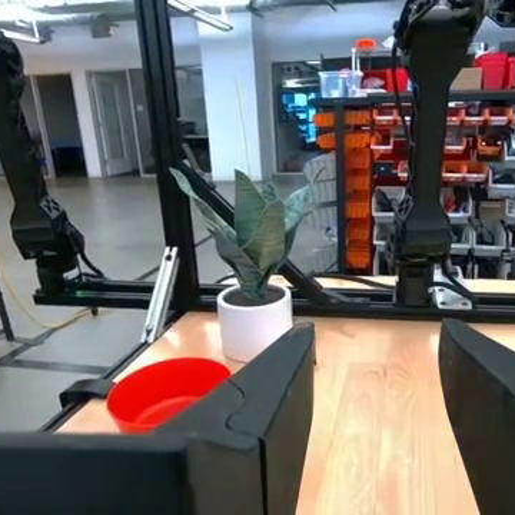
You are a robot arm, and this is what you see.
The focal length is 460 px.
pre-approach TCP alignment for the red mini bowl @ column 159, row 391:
Left 19 cm, down 25 cm.
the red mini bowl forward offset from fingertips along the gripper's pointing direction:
32 cm.
